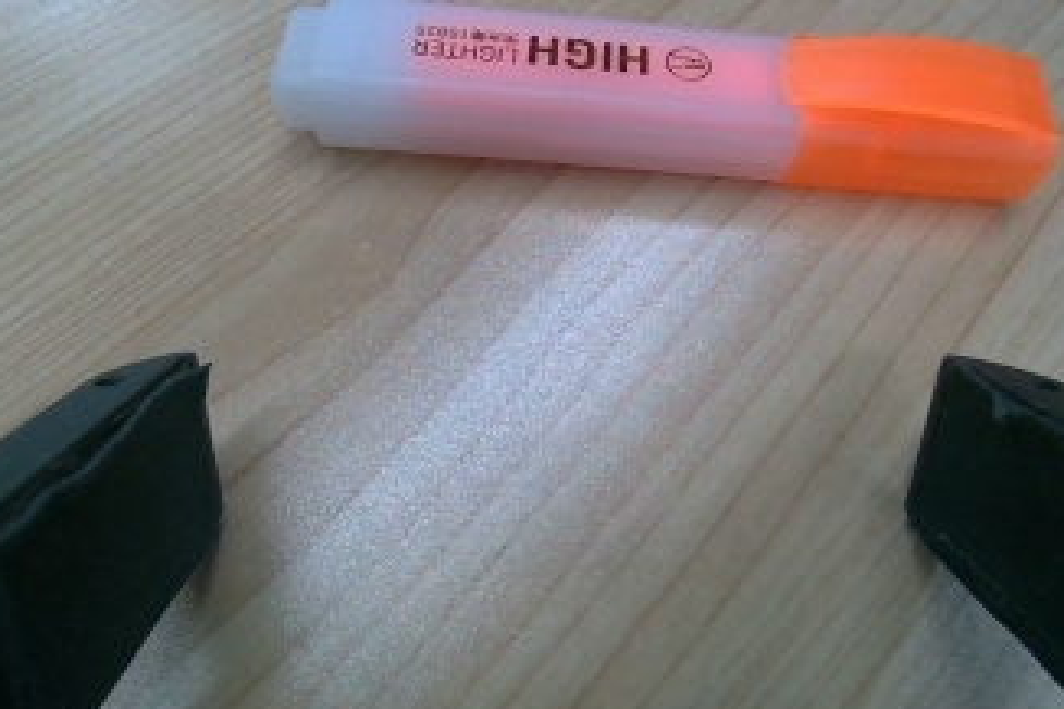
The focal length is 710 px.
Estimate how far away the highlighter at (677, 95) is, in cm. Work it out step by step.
Actual size ≈ 11.7 cm
Edges: (277, 61), (1054, 128)
Size in the image = √((1054 - 277)² + (128 - 61)²) = 780 px
Depth = focal length × actual size / size in the image = 710 × 11.7 / 780 = 10.7 cm
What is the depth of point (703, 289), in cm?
10.8
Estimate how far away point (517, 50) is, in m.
0.107
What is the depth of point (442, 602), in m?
0.089
